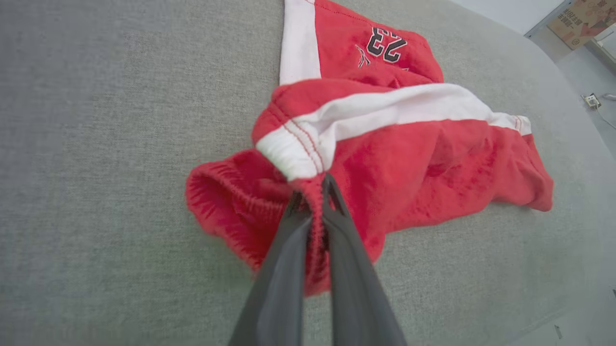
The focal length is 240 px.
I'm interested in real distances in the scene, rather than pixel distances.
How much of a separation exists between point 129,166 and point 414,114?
0.16 m

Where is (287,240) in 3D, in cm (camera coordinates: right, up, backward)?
(-0.6, -2.3, -7.0)

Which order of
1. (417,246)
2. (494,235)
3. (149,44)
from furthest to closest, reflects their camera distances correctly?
(494,235) → (417,246) → (149,44)

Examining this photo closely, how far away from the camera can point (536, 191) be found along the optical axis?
216 mm

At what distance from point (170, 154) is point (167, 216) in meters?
0.03

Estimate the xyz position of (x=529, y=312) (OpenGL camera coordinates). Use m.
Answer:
(0.203, -0.136, -0.201)

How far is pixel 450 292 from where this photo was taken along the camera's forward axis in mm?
173

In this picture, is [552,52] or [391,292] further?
[552,52]

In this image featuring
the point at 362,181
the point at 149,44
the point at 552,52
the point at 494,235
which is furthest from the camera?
the point at 552,52

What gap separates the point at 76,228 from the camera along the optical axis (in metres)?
0.11

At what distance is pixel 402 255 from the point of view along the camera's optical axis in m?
0.17

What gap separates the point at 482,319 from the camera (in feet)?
0.59

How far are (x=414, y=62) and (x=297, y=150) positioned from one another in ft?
0.61

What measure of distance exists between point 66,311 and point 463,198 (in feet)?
0.83

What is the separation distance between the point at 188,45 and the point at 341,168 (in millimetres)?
137

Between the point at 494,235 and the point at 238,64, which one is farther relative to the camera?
the point at 494,235

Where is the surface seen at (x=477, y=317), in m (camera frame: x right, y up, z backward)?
(0.135, -0.122, -0.178)

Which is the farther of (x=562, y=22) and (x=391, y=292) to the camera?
(x=562, y=22)

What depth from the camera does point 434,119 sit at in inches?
6.00

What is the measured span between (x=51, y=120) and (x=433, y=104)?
8.69 inches

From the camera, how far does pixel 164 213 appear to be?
12.3 centimetres

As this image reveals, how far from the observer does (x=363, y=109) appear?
0.11 meters

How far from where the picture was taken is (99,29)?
0.14 meters
